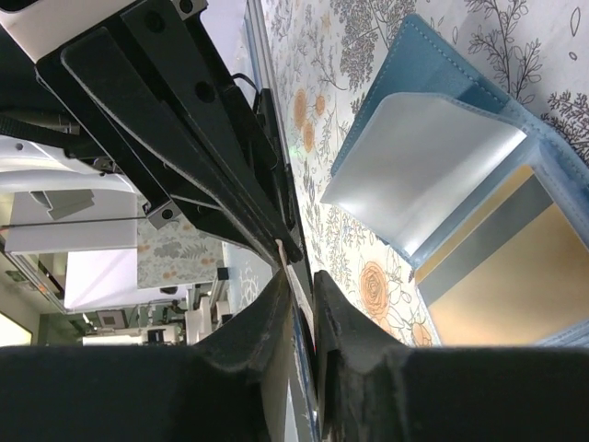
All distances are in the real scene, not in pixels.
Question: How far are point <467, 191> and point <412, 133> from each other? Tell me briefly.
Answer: Around 3.8 centimetres, point to point.

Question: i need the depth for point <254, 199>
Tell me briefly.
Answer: Point <254, 199> sits about 16.2 centimetres away.

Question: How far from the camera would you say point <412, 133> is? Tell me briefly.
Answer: That's 15.4 centimetres.

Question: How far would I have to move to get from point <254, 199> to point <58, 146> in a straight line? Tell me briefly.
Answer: Around 21.2 centimetres, point to point.

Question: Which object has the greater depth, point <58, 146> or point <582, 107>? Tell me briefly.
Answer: Probably point <58, 146>.

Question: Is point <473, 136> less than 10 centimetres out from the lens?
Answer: No

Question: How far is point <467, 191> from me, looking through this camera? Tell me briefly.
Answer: 16.8 centimetres or so.

